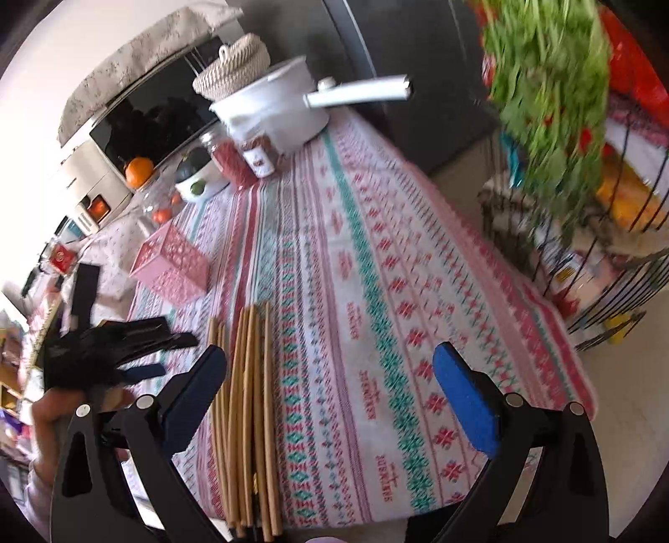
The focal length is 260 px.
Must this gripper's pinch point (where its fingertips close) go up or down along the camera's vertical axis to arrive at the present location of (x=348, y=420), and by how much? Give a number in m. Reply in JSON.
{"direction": "down", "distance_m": 0.078}

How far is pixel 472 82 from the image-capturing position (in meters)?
0.59

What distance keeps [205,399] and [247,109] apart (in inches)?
19.62

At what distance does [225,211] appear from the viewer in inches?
18.54

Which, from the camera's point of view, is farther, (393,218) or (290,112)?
(290,112)

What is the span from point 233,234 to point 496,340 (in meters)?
0.40

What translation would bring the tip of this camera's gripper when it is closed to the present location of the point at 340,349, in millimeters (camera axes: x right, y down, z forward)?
(8, 29, 94)

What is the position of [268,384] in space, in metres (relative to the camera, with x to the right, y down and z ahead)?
(-0.057, 0.101, 0.221)

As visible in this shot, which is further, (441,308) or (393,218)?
(393,218)

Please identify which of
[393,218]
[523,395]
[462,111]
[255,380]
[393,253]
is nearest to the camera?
[523,395]

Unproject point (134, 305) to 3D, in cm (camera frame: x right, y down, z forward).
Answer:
(-41.0, 6.2, 42.5)

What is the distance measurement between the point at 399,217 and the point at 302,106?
0.34m

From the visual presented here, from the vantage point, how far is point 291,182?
43.6 centimetres

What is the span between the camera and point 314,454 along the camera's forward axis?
0.17 metres

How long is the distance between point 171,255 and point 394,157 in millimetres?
357

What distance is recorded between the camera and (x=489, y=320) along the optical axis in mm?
181

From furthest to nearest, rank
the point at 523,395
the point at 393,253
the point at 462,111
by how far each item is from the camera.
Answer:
the point at 462,111
the point at 393,253
the point at 523,395

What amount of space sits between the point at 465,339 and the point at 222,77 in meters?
0.54

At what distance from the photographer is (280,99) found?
401mm

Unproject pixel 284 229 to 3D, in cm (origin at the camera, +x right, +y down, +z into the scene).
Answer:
(-6.6, -6.7, 36.4)

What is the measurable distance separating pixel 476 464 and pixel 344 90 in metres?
0.54

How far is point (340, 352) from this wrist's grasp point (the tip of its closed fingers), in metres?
0.10

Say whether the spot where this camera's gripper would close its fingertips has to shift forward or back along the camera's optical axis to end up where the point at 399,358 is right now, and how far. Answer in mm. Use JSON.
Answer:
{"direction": "forward", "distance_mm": 68}

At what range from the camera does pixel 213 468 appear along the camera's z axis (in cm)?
18.5

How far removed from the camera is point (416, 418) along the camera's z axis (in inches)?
6.45

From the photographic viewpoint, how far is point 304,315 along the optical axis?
10.34 inches

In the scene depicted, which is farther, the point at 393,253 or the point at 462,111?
the point at 462,111
